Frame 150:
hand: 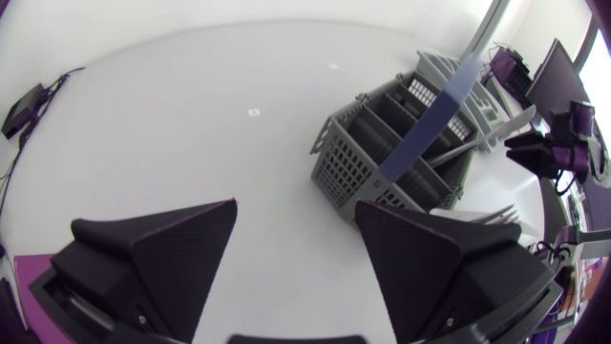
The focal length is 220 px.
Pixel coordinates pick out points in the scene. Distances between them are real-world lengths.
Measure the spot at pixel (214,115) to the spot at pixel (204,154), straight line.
77 mm or so.
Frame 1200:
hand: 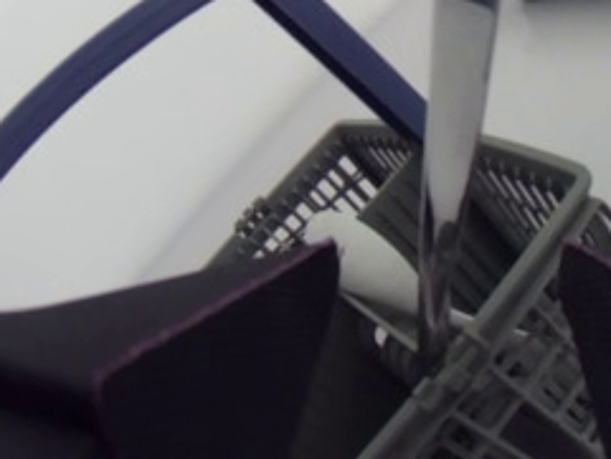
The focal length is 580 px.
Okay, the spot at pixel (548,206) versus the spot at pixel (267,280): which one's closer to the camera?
I'd say the spot at pixel (267,280).
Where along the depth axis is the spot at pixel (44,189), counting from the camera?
Estimated at 652 mm.
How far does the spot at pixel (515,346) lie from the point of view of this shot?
Estimated at 139 mm.
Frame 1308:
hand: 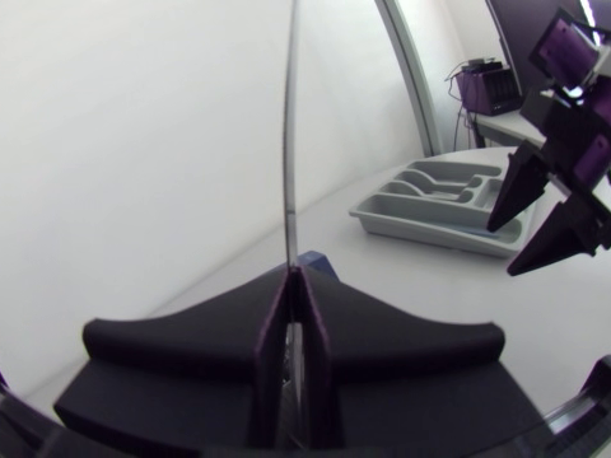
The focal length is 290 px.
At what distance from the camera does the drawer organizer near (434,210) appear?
About 523 mm.
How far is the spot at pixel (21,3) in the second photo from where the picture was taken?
The spot at pixel (21,3) in the second photo sits about 585 mm away.
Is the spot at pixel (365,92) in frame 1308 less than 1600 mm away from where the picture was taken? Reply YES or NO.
YES
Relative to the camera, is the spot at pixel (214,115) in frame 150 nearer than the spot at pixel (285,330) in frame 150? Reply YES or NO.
NO
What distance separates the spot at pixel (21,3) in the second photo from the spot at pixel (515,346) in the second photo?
About 659 mm apart.
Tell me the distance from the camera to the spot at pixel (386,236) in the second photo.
202 mm from the camera.
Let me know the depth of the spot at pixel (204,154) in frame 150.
Maybe 291 mm.
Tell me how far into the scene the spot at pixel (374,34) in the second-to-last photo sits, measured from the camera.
That's 713 mm.
